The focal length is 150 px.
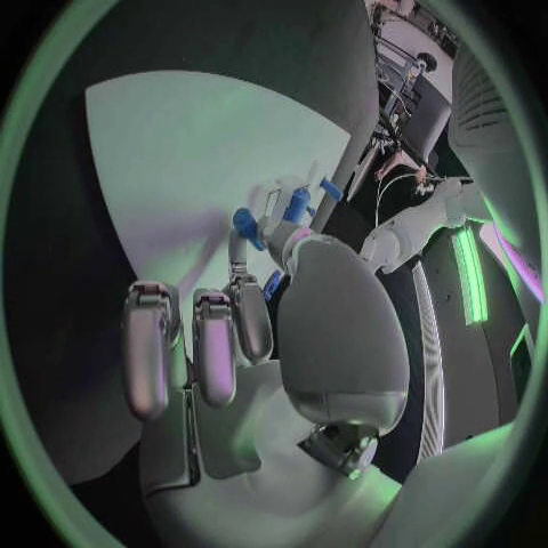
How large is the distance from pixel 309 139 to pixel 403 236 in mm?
359

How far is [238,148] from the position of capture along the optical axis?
86 mm

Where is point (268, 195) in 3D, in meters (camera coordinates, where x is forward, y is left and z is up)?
(0.133, 0.001, 0.056)

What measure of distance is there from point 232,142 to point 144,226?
6.4 cm

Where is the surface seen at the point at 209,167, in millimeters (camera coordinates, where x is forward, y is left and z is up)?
(79, 35, 50)

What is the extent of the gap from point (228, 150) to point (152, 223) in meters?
0.057

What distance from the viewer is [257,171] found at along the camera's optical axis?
0.379 feet

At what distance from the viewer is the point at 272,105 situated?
81 mm

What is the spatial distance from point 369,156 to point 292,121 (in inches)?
71.65

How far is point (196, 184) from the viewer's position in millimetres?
79

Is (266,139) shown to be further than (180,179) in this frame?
Yes

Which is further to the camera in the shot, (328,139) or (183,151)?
(328,139)

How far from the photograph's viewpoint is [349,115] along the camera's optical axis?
18.9 cm

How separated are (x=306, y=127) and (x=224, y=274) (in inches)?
6.07

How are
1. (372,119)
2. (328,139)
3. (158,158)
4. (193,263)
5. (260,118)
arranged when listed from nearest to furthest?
(158,158) < (260,118) < (193,263) < (328,139) < (372,119)

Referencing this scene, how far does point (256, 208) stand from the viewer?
14.6 centimetres

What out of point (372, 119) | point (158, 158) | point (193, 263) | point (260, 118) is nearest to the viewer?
point (158, 158)

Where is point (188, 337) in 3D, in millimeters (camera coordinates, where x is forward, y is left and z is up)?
(181, 107, -68)

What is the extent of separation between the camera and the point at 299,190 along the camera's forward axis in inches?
6.24

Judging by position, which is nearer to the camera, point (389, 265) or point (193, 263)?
point (193, 263)

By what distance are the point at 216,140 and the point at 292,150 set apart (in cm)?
8.9

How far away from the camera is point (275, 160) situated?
0.406ft

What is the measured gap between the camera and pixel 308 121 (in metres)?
0.122
